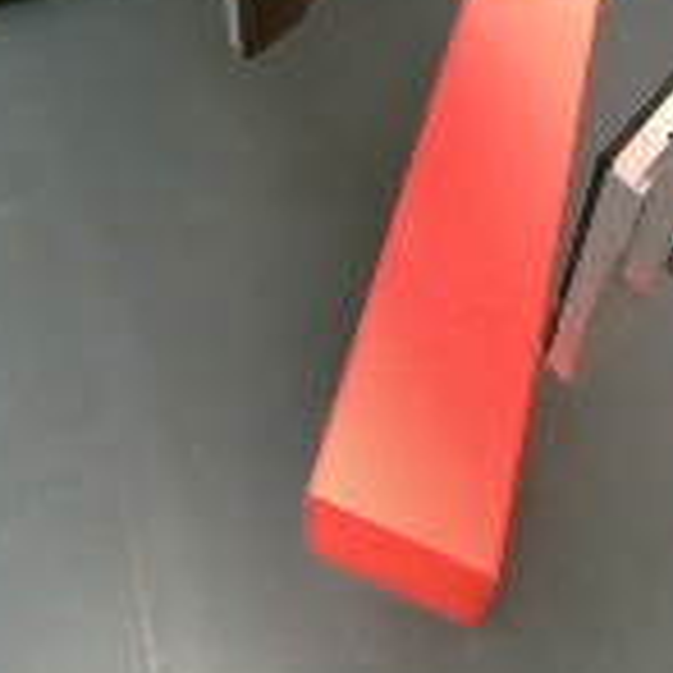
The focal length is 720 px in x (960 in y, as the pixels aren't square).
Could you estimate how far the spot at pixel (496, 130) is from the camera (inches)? Somewhere near 7.4 in.
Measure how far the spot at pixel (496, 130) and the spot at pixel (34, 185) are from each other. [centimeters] Around 13.2 cm.
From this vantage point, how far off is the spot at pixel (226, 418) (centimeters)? Roughly 18.0 cm from the viewpoint.
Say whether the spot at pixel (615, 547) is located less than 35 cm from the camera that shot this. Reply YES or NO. YES
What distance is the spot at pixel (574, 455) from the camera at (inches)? Close to 7.0 in.
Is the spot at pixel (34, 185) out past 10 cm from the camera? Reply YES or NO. YES
